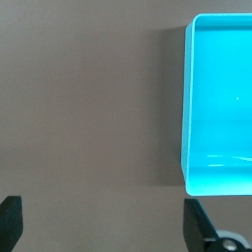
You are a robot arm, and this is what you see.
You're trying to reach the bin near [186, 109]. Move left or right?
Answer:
right
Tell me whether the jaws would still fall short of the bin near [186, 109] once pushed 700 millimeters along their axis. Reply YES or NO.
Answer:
NO
